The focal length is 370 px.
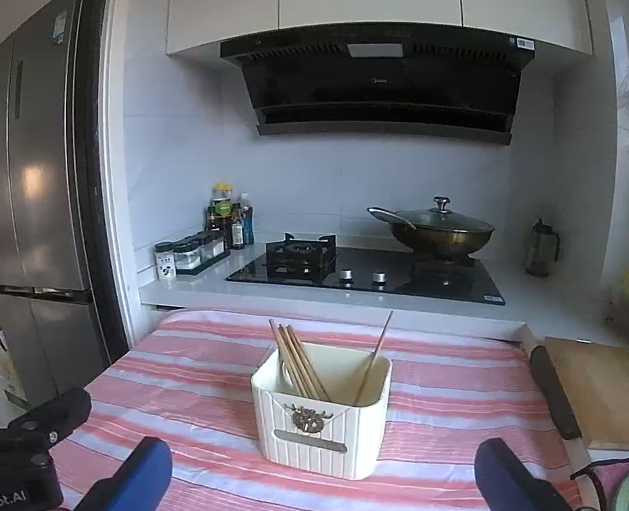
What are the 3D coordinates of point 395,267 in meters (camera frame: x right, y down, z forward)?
(0.251, 0.034, 1.120)

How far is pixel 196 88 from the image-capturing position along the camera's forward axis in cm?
121.6

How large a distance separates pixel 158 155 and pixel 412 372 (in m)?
0.95

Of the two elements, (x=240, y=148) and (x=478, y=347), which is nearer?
(x=478, y=347)

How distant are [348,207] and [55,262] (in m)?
1.07

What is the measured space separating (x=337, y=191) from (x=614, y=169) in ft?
3.14

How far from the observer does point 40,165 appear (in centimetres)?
94.0

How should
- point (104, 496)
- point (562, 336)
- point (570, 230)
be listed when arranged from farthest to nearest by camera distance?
point (570, 230), point (562, 336), point (104, 496)

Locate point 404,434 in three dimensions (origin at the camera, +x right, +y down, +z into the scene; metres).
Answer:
(0.135, 0.261, 0.488)

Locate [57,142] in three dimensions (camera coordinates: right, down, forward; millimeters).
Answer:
(-778, -392, 895)

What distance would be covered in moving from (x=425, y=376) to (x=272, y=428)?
340 millimetres

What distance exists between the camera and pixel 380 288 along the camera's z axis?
0.93 metres

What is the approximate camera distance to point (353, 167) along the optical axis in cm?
134.3

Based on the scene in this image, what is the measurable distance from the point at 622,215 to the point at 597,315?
27.2 centimetres

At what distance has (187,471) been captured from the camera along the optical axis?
416mm

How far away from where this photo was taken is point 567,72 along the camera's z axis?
900 millimetres

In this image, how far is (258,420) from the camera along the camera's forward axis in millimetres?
435

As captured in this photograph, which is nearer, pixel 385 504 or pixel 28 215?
pixel 385 504

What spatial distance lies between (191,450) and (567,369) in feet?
2.08

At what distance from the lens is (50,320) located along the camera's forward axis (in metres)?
1.09

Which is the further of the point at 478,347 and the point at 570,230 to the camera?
the point at 570,230

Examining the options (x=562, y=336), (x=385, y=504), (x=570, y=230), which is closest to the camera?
(x=385, y=504)

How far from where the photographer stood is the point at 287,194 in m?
1.43
